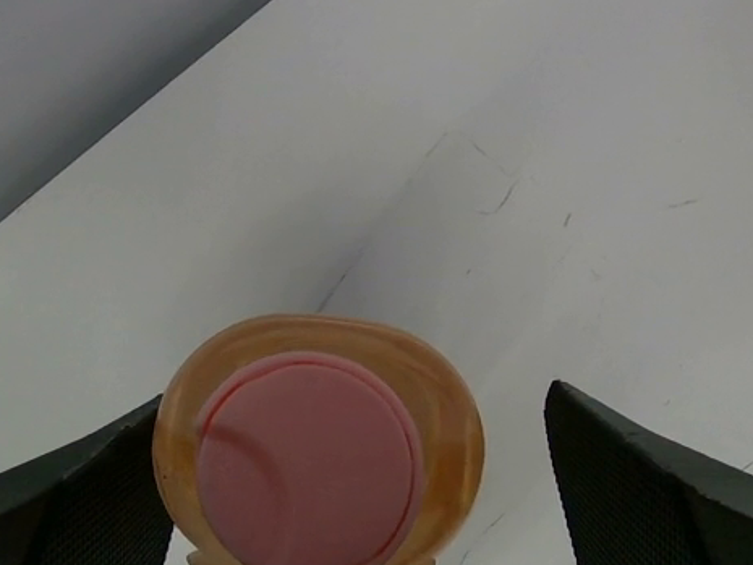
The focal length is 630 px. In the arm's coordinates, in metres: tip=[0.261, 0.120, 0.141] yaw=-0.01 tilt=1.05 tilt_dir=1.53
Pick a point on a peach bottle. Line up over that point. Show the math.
Peach bottle: pixel (316, 480)
Spot straight below the gripper: (368, 397)
Offset right in the image ≈ -0.010 m
Offset up in the image ≈ -0.014 m
Image right, in the arm's axes = (cos(yaw), sin(yaw)) = (cos(-0.01), sin(-0.01)) = (1.000, -0.010)
Image up, in the arm's axes = (-sin(yaw), cos(yaw)) = (0.010, 1.000)
Move = offset right × image right + offset up × image up = -0.010 × (1.000, -0.010) + (-0.014) × (0.010, 1.000) = (-0.010, -0.014) m
Goal = tip + move = (0.261, 0.120) + (-0.010, -0.014) = (0.251, 0.106) m
Length of the move = √((-0.010)² + (-0.014)²) = 0.017 m
Already lined up (within 0.02 m)? 0.017 < 0.02, so yes
